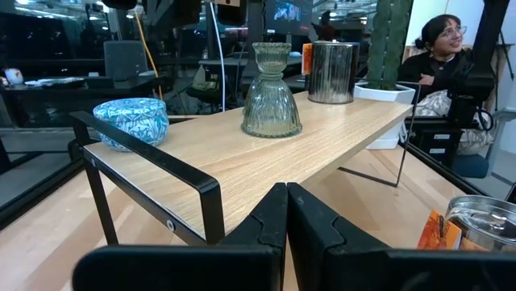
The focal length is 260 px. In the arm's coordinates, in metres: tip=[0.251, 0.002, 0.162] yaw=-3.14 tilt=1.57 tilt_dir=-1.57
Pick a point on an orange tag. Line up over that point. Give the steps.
Orange tag: pixel (432, 242)
Going straight down, the gripper lands: below the image
Gap right in the image ≈ 0.153 m
Gap up in the image ≈ 0.103 m
Image right, in the arm's axes = (cos(yaw), sin(yaw)) = (cos(-3.14), sin(-3.14)) = (-1.000, -0.002)
Image up, in the arm's axes = (-sin(yaw), cos(yaw)) = (0.002, -1.000)
Move = gap right × image right + gap up × image up = 0.153 × (-1.000, -0.002) + 0.103 × (0.002, -1.000) = (-0.153, -0.103) m
Goal = tip + move = (0.251, 0.002) + (-0.153, -0.103) = (0.098, -0.101) m
Length of the move = √((-0.153)² + (-0.103)²) = 0.184 m
Lined up already (within 0.02 m)? 0.184 ≥ 0.02, so no
